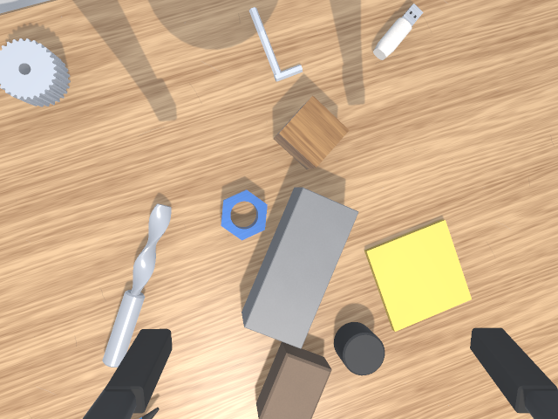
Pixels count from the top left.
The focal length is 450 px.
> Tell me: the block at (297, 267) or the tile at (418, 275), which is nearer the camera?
block
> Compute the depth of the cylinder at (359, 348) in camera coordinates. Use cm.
26.3
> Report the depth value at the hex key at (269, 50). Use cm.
26.7
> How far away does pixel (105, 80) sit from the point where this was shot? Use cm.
25.9
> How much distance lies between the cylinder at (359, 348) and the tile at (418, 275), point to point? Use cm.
6.1
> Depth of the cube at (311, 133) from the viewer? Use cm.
24.8
